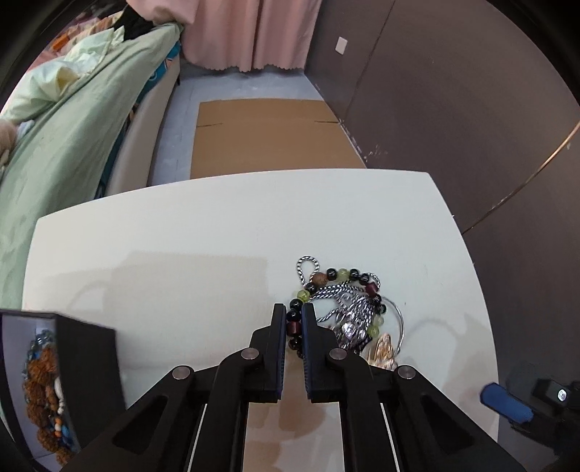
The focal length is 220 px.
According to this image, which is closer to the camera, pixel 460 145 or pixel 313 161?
pixel 460 145

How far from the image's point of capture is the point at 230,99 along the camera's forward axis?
2.999 feet

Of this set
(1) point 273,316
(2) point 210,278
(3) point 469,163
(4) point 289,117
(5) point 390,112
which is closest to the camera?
(1) point 273,316

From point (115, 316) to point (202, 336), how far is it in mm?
64

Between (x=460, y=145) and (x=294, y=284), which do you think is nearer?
(x=294, y=284)

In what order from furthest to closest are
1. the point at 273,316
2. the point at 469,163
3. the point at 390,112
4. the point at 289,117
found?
1. the point at 289,117
2. the point at 390,112
3. the point at 469,163
4. the point at 273,316

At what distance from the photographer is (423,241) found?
6.64 inches

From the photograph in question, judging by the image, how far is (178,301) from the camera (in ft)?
0.397

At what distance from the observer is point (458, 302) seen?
15.0 centimetres

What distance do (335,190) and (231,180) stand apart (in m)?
0.083

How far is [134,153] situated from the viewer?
418 mm

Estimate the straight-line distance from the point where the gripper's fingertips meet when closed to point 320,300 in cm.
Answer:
2.0

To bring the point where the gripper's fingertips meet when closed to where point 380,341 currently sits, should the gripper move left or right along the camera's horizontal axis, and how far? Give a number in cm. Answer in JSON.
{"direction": "right", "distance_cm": 5.6}

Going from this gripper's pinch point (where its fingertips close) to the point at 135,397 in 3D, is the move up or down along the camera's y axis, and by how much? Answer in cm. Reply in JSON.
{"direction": "down", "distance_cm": 5.4}

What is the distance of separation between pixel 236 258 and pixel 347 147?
90.1 centimetres

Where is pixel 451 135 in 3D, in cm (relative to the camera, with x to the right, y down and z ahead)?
(42.7, -31.1, 42.2)

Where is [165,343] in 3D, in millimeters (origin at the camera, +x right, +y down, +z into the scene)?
(-75, 54, 109)

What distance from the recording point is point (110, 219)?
0.130 metres

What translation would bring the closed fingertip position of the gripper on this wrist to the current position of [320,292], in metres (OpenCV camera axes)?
(0.018, -0.010, 0.006)

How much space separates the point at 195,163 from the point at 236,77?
0.828m

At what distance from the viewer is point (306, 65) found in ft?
3.592

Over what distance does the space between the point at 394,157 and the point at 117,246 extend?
0.796 metres

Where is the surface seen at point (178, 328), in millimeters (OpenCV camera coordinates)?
(-67, 45, 115)

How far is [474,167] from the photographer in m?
0.385

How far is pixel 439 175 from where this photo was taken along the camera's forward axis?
1.650 feet

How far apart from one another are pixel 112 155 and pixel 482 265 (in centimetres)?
90.3

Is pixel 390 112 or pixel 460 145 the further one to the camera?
pixel 390 112
